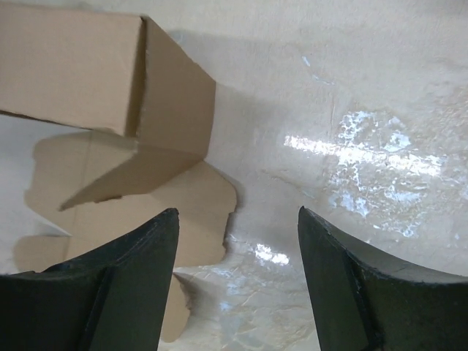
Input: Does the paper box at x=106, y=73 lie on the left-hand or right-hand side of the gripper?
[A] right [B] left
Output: B
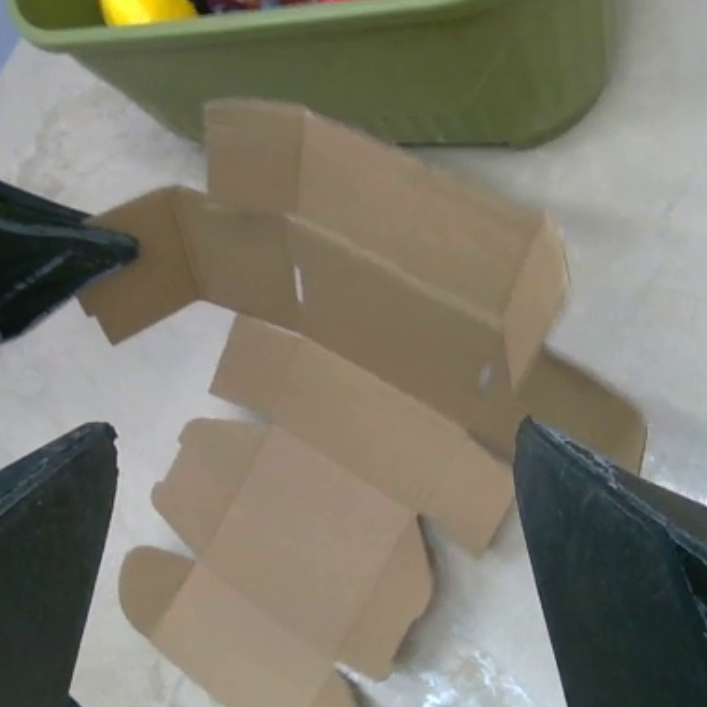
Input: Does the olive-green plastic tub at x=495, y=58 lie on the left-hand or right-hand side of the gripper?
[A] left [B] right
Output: B
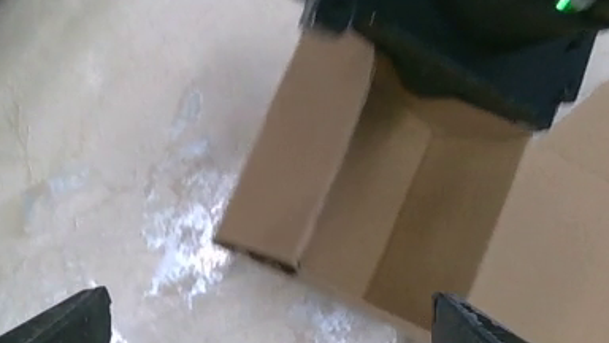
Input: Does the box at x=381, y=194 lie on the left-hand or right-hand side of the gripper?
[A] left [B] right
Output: B
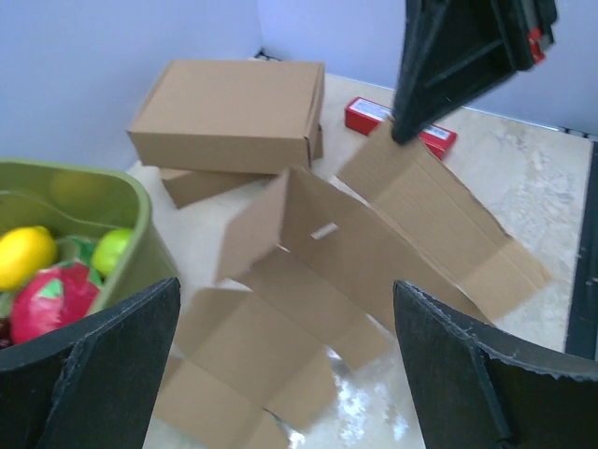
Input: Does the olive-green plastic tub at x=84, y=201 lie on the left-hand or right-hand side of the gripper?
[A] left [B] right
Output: A
